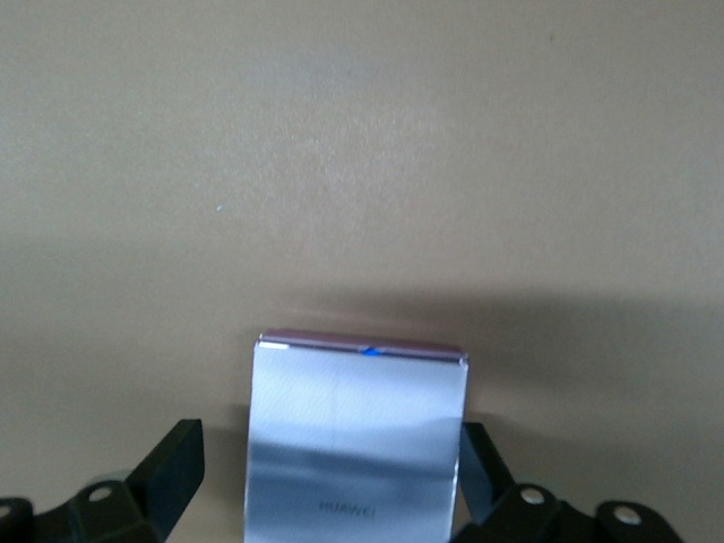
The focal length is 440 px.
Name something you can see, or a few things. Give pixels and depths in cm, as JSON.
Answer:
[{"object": "phone", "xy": [358, 436], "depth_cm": 15.4}]

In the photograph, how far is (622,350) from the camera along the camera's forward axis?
0.15 meters

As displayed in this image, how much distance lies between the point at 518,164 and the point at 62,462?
217mm

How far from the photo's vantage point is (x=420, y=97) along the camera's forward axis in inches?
6.10

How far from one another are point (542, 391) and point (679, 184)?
8.5 cm

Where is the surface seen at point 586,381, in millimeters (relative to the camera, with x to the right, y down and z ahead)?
(79, 39, 155)

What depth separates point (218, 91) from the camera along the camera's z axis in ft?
0.54

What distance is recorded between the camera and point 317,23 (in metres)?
0.16

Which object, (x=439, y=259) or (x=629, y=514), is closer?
(x=629, y=514)

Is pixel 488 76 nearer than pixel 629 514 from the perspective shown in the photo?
No

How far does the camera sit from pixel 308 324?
0.17m

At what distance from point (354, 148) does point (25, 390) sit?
16.9 cm

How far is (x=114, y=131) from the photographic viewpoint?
0.554 ft

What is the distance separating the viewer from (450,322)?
16.0 centimetres

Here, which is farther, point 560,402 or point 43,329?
point 43,329

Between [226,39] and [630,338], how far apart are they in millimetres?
182

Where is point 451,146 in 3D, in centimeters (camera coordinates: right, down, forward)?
(3.1, -4.5, 15.5)

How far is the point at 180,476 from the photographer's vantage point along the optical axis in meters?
0.13
